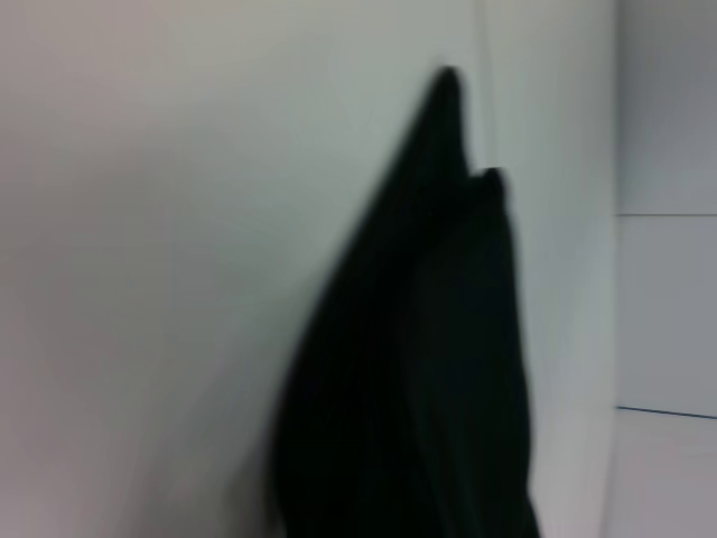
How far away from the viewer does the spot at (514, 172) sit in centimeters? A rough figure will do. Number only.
40

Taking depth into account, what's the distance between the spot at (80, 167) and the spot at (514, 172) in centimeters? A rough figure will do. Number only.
32

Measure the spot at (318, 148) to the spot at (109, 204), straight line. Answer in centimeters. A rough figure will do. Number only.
8

